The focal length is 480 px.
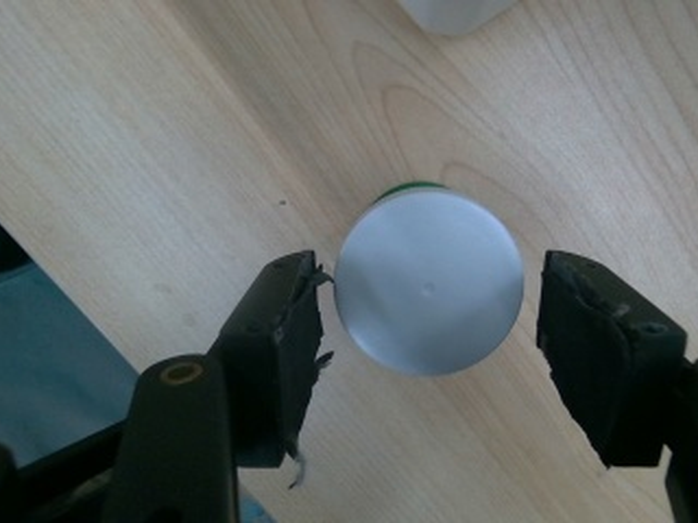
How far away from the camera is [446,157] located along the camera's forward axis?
0.471 ft

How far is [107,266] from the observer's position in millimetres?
165

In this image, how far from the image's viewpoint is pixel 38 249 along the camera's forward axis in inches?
6.56

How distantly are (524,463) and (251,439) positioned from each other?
4.87 inches

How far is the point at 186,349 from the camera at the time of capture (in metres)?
0.168

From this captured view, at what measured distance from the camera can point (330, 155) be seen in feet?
0.485

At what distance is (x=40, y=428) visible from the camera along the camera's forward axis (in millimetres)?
285

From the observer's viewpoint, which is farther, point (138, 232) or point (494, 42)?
point (138, 232)

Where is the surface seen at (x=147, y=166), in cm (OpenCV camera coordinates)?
(-6.3, -3.0, 15.6)

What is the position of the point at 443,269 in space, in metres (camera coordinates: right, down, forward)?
(0.018, 0.001, 0.086)

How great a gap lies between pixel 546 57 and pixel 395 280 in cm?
9.3

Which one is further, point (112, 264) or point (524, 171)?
point (112, 264)

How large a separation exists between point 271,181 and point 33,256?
85mm

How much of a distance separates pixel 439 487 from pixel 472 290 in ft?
0.366

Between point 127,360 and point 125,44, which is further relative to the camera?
point 127,360

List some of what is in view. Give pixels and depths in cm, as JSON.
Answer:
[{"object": "wooden table", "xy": [694, 131], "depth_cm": 13.3}, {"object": "round white cap", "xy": [430, 262], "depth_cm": 8.6}]

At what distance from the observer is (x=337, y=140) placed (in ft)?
0.481

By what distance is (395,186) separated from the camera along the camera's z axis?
0.147 meters
